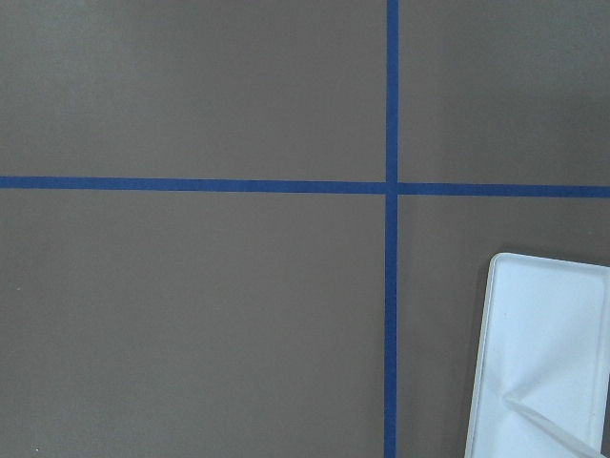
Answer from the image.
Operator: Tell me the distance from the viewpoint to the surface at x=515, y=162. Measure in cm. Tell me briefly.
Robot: Somewhere near 37.2 cm.
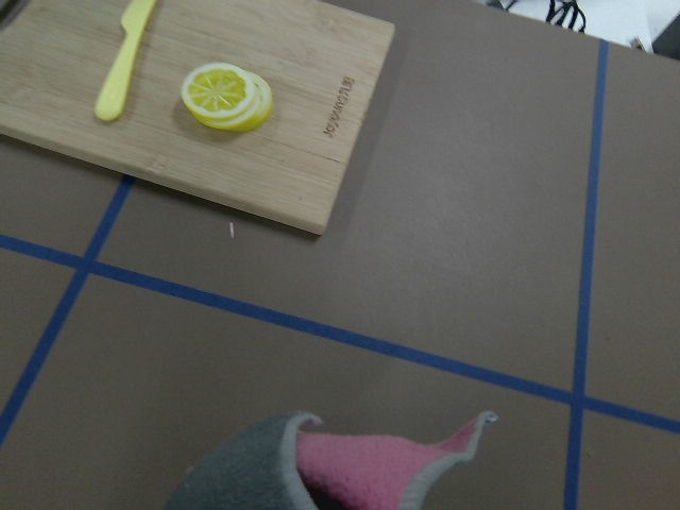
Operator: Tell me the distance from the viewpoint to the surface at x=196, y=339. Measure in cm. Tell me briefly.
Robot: Somewhere near 36.2 cm.
